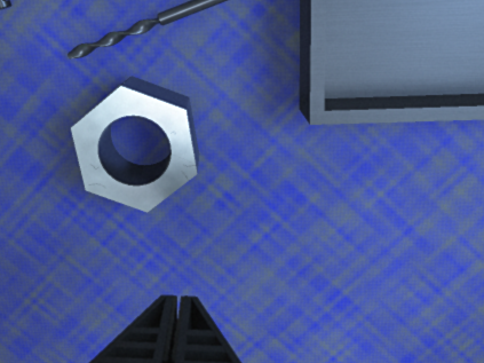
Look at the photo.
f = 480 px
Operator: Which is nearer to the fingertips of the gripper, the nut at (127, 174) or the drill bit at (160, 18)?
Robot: the nut
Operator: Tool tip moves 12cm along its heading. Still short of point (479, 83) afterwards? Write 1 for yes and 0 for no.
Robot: 0
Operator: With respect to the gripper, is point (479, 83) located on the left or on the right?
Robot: right
